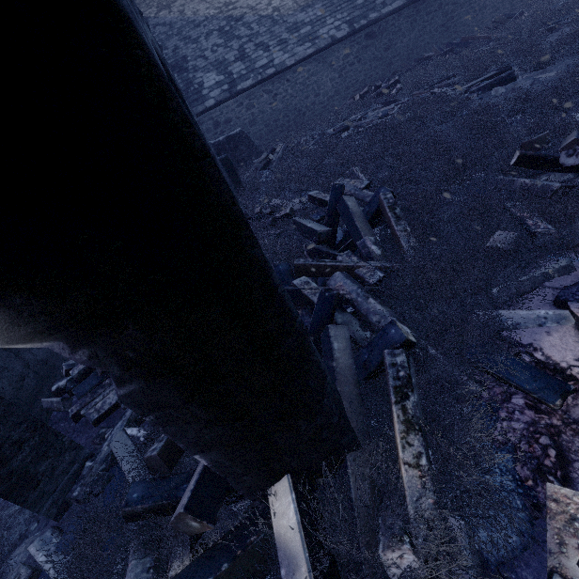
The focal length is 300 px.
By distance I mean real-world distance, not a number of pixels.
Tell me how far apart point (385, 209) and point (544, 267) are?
1908mm

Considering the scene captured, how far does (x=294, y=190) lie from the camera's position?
7529mm

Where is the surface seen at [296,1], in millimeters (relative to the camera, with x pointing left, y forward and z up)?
(-335, 14383, 13678)

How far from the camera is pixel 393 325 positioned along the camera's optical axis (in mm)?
2450

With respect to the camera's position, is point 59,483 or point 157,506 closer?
point 157,506

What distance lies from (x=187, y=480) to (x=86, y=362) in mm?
1555

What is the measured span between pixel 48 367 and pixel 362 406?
5411 mm

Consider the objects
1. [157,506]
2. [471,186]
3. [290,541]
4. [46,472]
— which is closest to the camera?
[290,541]

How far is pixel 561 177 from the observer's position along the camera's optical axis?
3.49 m

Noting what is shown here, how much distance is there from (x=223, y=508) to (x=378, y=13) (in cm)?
1892

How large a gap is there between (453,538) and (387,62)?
18.7 m

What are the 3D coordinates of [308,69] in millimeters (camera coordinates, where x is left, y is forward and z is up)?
(-890, 13963, 10172)

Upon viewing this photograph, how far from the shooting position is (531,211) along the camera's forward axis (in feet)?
10.1

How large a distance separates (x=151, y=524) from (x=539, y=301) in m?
3.57

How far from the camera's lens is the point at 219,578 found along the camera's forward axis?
5.28 feet

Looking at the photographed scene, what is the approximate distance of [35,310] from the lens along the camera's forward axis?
0.93m

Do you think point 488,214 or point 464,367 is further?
point 488,214

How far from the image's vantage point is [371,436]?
2278mm

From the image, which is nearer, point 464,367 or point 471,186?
point 464,367

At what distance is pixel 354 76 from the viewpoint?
14.7 meters

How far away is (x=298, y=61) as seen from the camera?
1356cm

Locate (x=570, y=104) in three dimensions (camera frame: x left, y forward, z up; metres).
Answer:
(-5.09, 5.50, 3.35)

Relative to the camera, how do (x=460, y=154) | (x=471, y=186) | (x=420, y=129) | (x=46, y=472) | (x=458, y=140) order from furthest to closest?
(x=420, y=129) > (x=458, y=140) > (x=460, y=154) > (x=471, y=186) > (x=46, y=472)
